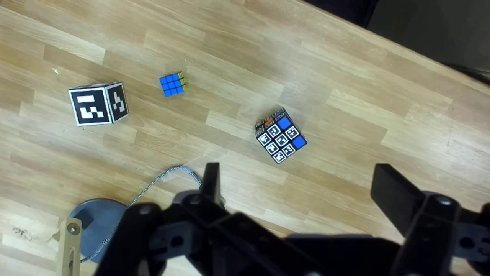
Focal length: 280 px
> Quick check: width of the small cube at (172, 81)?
3.6 centimeters
